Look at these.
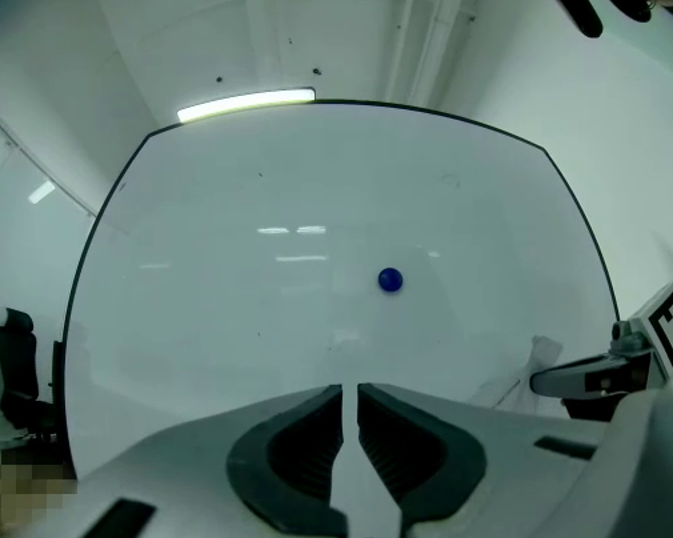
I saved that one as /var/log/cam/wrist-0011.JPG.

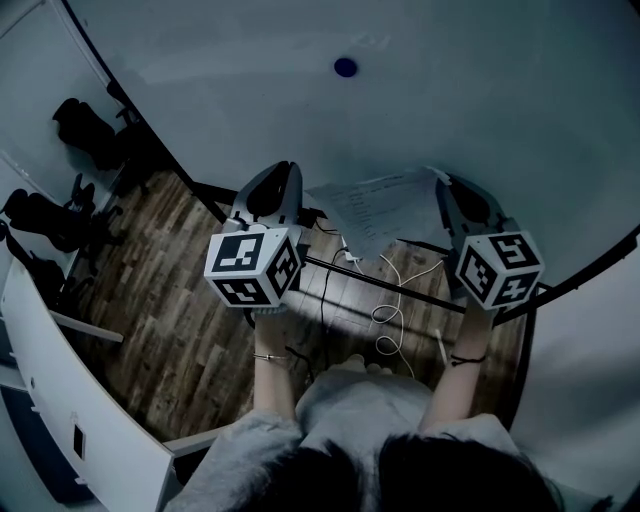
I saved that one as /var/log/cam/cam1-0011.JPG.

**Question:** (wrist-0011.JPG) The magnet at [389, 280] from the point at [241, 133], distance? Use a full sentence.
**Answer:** From the magnet at [389, 280] to the point at [241, 133] it is 41.5 cm.

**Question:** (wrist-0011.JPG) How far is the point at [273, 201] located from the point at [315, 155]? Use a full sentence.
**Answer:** Between the point at [273, 201] and the point at [315, 155], the distance is 11.9 cm.

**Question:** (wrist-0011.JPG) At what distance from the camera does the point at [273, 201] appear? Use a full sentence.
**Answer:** Looking through the camera, the point at [273, 201] is about 28.5 cm away.

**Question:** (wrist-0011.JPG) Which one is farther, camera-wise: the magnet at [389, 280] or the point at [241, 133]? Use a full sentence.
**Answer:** For the magnet at [389, 280] versus the point at [241, 133], the deeper object is the point at [241, 133].

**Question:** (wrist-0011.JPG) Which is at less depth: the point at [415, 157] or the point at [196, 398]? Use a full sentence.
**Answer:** Between the point at [415, 157] and the point at [196, 398], the lens is nearest to the point at [196, 398].

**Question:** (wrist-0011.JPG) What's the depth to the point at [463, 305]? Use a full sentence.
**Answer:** The estimated depth of the point at [463, 305] from the camera is 22.4 cm.

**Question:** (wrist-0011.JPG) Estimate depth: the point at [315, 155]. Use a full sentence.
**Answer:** The point at [315, 155] has a depth from the camera of 32.6 cm.

